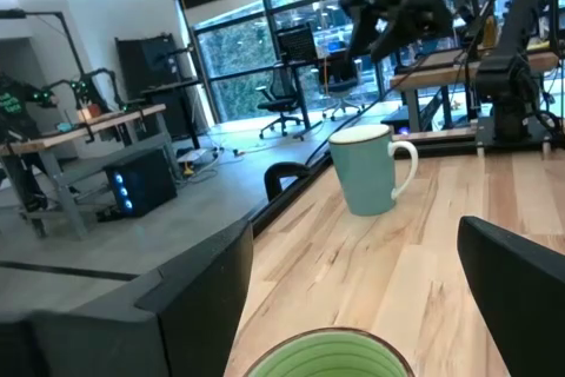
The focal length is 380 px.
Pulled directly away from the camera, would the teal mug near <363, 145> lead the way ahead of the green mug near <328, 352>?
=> Yes
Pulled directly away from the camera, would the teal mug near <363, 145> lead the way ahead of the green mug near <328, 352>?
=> Yes
